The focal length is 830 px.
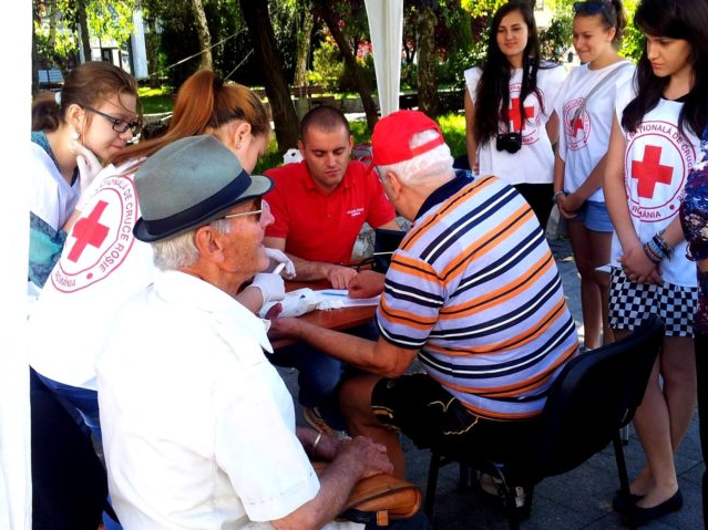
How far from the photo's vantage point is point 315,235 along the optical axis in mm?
3621

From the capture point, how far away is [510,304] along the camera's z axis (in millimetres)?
2322

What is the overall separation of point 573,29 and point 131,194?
9.31 ft

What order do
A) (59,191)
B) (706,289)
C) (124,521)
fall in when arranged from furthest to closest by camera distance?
(59,191) → (706,289) → (124,521)

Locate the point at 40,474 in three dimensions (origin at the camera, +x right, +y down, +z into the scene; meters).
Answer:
(-0.72, 0.48, 1.91)

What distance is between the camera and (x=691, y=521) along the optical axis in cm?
298

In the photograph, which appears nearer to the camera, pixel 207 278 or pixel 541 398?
pixel 207 278

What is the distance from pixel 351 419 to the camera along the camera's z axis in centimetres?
280

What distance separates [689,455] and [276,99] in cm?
661

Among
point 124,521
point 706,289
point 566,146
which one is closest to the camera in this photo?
point 124,521

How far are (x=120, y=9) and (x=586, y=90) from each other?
15899 millimetres

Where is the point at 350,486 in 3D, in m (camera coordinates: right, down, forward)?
(-0.01, 0.49, 1.82)

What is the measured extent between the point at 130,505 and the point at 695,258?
1.51 meters

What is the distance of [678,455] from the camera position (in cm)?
349

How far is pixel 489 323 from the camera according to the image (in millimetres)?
2323

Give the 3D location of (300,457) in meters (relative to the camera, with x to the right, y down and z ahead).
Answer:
(-0.10, 0.38, 1.63)

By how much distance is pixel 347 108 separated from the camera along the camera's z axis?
18189 mm

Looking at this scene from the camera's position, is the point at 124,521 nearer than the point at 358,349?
Yes

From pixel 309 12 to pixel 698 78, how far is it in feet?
45.4

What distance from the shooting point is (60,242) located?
2684 mm

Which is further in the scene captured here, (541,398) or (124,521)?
(541,398)

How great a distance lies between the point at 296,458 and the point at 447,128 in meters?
12.3

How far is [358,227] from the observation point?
3.73m
